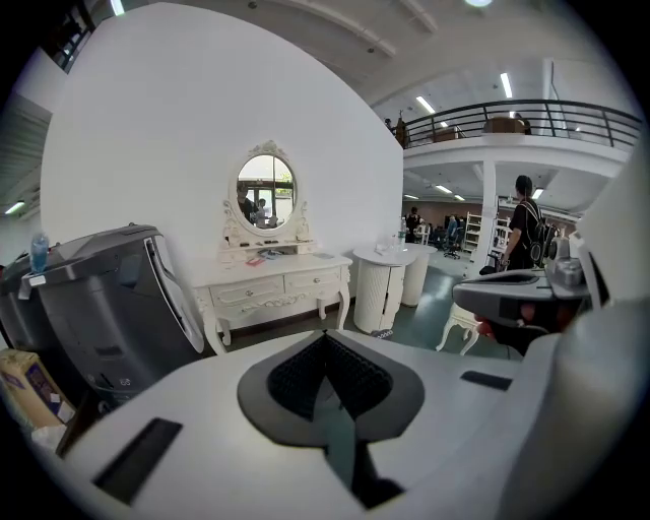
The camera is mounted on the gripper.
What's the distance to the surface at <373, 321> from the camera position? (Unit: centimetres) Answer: Maybe 129.3 centimetres.
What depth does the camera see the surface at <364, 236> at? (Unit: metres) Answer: Somewhere near 1.651 metres.
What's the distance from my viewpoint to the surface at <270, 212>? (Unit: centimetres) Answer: Looks like 111.0 centimetres.
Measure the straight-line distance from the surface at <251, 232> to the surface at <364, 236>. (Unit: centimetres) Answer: About 114.6 centimetres, straight-line.
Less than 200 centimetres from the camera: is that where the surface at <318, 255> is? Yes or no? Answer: Yes.
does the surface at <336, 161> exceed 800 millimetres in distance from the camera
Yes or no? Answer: Yes.
